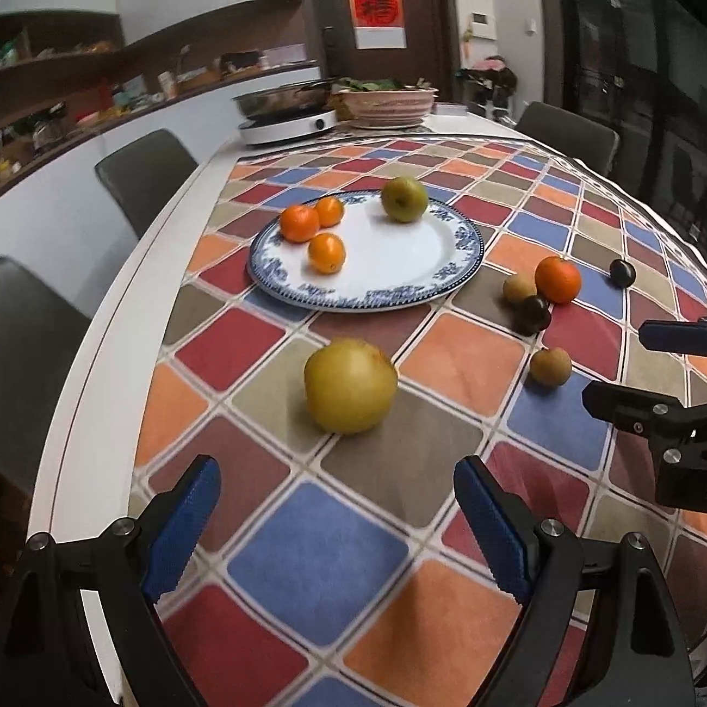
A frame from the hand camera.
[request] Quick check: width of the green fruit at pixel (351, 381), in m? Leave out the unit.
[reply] 0.045
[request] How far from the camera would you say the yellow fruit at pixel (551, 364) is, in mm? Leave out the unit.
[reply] 169
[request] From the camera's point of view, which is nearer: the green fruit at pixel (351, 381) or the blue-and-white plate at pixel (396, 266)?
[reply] green fruit
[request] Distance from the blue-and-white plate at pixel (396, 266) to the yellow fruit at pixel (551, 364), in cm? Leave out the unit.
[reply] 15.2
